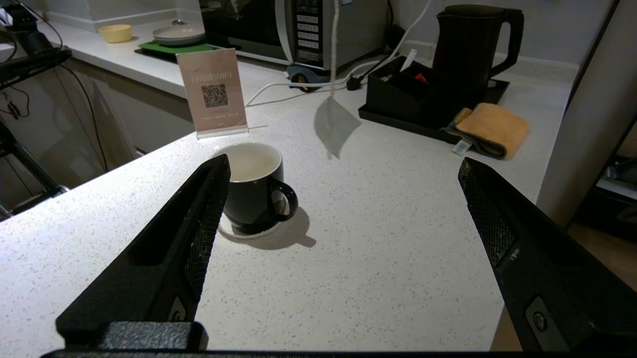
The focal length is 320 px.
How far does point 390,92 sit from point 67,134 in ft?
4.974

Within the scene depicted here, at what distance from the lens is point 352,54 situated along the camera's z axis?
91.0 cm

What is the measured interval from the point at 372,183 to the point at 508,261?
1.373 ft

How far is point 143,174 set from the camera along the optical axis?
0.535 m

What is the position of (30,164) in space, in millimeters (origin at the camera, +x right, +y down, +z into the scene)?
(-966, -66, 1062)

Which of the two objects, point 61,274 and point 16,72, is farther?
point 16,72

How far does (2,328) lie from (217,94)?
43.7cm

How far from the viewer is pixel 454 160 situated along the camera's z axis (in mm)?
558

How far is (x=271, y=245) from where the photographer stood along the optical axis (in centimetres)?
41.2

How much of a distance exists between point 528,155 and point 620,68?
45.8 centimetres

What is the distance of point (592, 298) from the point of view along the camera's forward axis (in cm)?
7.1

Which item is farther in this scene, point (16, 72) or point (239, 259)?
point (16, 72)

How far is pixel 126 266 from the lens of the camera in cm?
7.7

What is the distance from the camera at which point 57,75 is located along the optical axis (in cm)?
132.3

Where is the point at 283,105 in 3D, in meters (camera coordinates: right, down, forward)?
(-0.082, -0.184, 0.744)

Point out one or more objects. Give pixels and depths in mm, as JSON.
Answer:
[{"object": "black kettle", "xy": [468, 44], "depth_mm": 676}, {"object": "black tray", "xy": [387, 116], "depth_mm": 651}, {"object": "black cup", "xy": [256, 189], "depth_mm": 375}, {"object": "pale tag", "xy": [334, 124], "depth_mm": 665}, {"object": "WiFi sign", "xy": [212, 95], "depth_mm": 597}, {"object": "orange cloth", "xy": [492, 127], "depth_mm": 587}]

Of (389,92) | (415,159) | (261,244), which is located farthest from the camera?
(389,92)

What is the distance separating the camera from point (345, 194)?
491 millimetres
